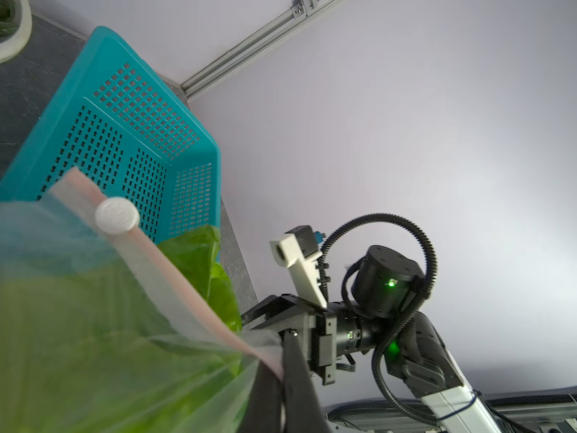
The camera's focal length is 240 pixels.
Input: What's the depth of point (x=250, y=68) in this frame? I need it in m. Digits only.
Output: 0.66
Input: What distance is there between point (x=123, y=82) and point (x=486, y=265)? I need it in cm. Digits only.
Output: 83
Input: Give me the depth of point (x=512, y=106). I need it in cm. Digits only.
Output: 56
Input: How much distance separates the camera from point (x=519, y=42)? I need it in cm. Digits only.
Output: 54
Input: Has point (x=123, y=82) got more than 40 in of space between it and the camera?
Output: no
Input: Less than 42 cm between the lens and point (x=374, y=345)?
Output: yes
